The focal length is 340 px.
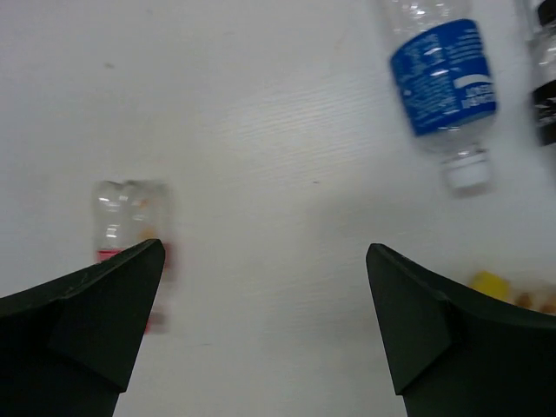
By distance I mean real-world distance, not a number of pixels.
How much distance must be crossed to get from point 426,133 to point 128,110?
1.018 ft

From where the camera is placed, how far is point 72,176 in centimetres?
40.4

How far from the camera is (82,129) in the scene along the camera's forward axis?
397 millimetres

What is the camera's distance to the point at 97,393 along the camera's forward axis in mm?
99

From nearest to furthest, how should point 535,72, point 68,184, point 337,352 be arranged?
1. point 535,72
2. point 337,352
3. point 68,184

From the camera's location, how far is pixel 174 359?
38.1 cm

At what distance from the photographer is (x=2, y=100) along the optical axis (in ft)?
1.40

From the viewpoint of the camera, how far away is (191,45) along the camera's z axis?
353 millimetres

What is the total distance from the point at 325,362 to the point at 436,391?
27.0cm

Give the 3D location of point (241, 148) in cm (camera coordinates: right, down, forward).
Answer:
(-3.8, -6.6, 34.5)

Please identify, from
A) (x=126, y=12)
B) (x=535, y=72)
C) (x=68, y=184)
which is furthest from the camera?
(x=68, y=184)

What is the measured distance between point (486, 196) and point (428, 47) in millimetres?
135

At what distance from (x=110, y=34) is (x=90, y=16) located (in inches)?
1.40

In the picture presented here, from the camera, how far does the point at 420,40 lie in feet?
0.81

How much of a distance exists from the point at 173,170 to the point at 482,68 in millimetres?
295

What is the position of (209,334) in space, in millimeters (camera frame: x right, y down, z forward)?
(-74, 130, 367)

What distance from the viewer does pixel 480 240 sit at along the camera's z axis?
0.29 metres

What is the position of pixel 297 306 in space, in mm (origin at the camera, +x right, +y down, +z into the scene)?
(19, 92, 339)

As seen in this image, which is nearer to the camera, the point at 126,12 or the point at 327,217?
the point at 327,217

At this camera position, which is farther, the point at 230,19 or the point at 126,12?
the point at 126,12

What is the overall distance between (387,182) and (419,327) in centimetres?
23.1

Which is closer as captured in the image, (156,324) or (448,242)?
(448,242)

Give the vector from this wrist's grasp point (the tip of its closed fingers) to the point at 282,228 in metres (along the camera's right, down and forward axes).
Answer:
(0.011, -0.002, 0.189)

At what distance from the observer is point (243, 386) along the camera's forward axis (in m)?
0.36

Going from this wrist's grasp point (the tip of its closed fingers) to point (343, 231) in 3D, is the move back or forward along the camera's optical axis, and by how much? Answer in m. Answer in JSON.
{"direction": "forward", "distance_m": 0.173}

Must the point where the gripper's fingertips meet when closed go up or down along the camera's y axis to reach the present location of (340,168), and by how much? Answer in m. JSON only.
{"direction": "up", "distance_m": 0.059}

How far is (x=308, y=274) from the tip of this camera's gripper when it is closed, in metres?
0.19
